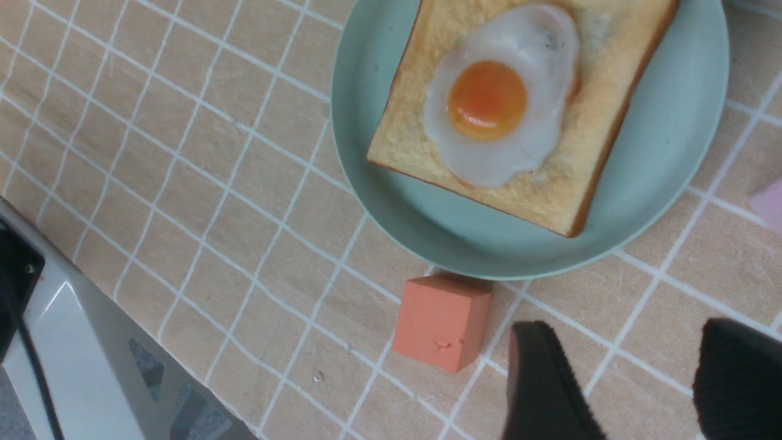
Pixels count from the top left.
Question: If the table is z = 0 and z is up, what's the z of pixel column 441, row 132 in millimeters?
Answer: 20 millimetres

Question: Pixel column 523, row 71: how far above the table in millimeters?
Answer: 25 millimetres

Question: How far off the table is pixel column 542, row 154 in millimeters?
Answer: 22 millimetres

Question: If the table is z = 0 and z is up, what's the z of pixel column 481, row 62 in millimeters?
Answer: 23 millimetres

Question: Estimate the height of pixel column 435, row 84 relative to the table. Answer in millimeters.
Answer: 19 millimetres

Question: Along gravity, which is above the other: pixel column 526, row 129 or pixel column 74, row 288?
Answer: pixel column 526, row 129

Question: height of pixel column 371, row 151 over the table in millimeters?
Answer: 18 millimetres

